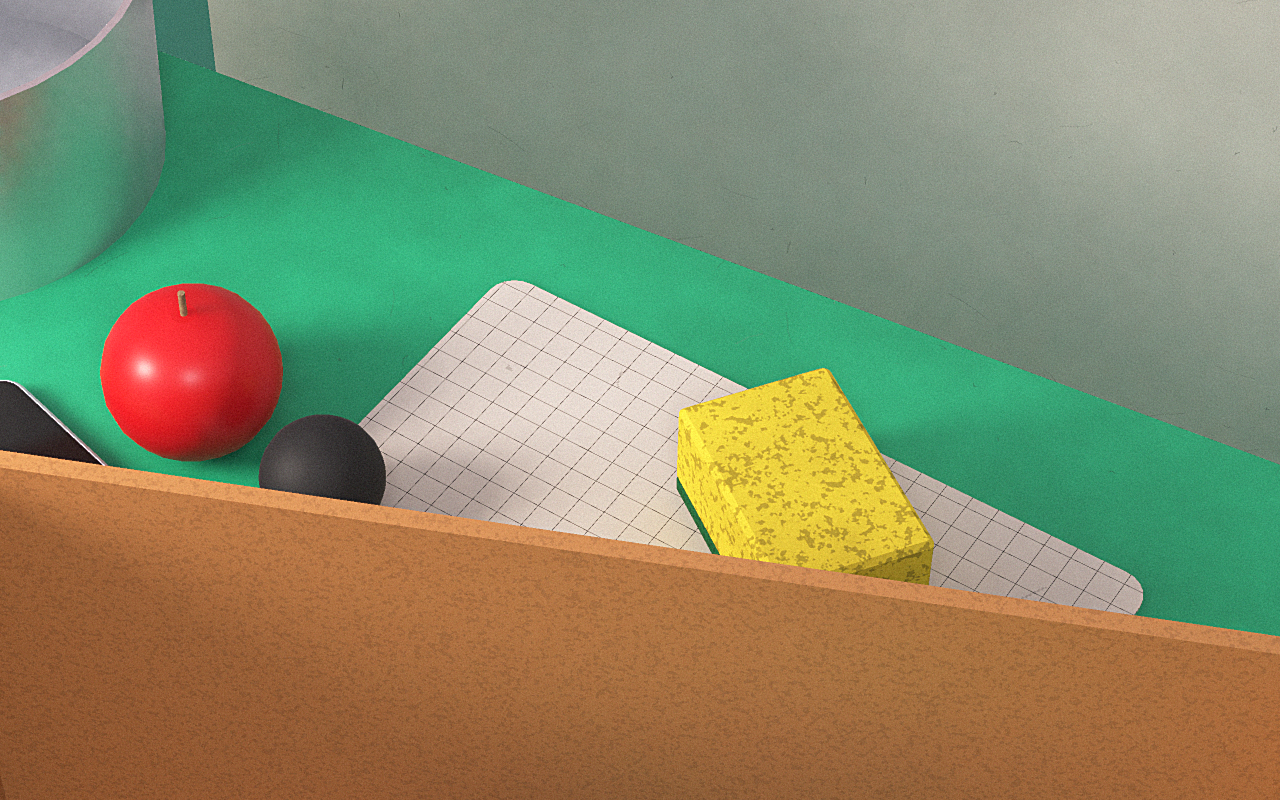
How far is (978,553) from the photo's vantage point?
1033 mm

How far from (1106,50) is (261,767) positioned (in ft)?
1.992

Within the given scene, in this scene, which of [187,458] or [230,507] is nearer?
[230,507]

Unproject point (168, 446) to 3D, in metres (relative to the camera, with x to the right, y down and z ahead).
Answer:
(-0.160, 0.016, 1.031)

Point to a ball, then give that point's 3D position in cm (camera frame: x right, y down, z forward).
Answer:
[324,460], at (-10.4, 2.0, 100.3)

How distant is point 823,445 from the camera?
1.011m

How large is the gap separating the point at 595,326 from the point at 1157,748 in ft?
1.110

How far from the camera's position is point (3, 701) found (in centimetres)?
91.2

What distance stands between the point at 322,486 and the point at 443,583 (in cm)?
17.9

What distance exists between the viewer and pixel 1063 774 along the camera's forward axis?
846 millimetres

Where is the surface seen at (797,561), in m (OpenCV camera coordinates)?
(0.051, 0.052, 0.977)

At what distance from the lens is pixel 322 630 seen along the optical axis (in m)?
0.858

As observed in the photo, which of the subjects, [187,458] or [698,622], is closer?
[698,622]

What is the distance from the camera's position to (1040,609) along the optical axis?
2.627 ft

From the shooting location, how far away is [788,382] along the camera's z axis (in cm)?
103.0

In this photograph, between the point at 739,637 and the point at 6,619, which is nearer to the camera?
the point at 739,637

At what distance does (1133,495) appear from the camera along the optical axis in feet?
3.456

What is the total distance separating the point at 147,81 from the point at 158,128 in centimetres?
3.2
